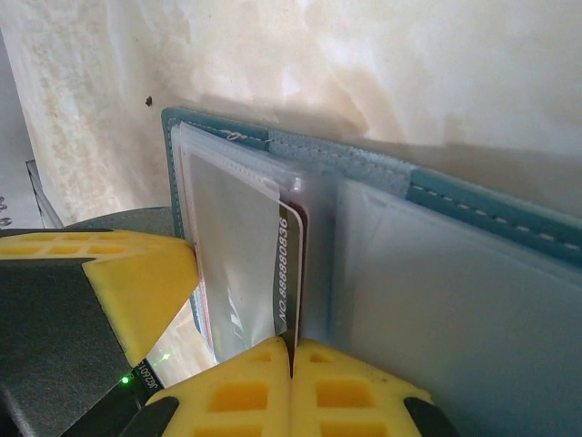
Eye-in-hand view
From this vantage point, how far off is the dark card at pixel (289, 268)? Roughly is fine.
about 85mm
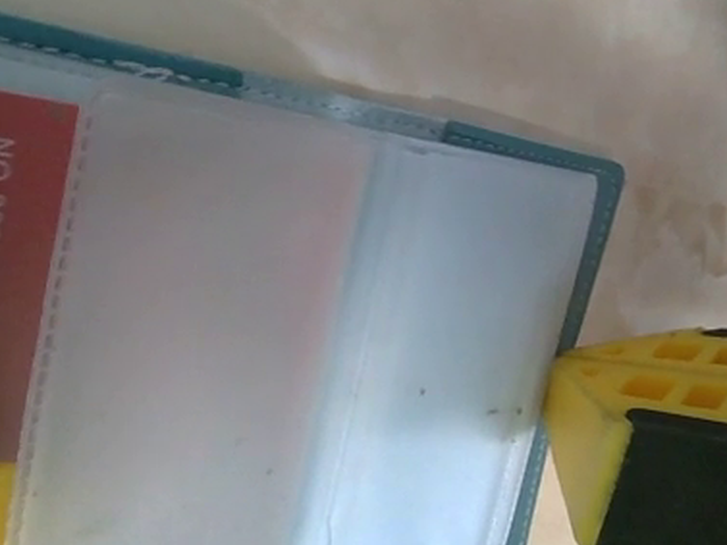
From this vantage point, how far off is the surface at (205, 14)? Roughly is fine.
about 116mm
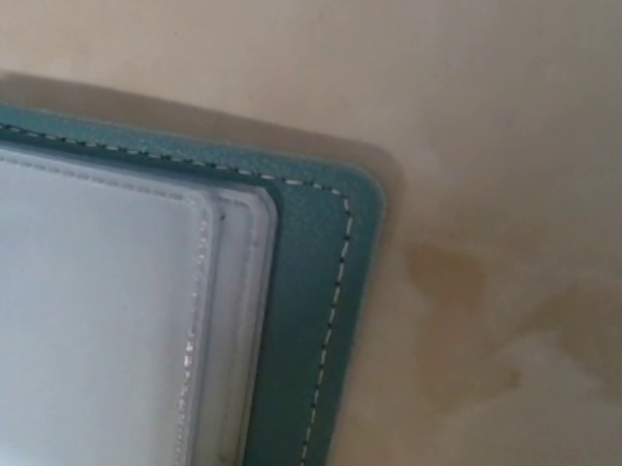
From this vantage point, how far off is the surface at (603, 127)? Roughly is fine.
about 74mm
